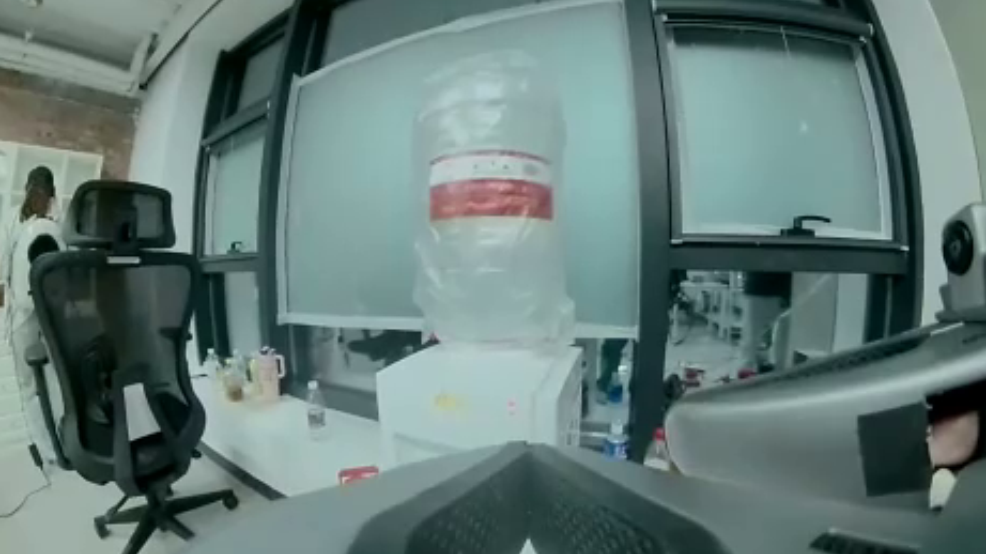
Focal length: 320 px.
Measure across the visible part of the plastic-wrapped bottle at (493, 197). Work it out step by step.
Physical size ≈ 20.3 cm
Edge pixels: (424, 197), (555, 197)
Apparent size = 555 − 424 = 131 px
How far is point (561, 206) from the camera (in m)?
0.547
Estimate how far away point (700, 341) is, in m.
1.036
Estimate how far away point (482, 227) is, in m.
0.458
